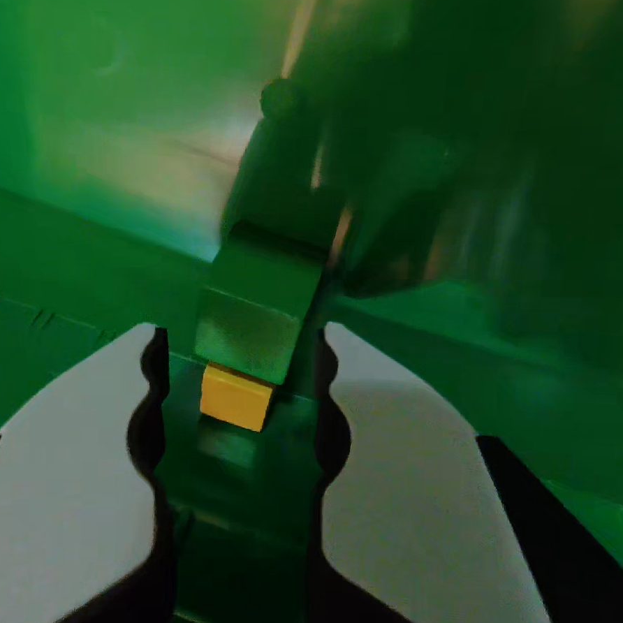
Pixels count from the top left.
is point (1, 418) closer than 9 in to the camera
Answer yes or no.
yes
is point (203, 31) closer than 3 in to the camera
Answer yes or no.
no
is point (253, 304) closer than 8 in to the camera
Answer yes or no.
yes
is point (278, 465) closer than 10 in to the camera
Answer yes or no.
yes
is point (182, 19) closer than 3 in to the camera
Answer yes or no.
no
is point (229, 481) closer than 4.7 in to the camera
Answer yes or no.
no
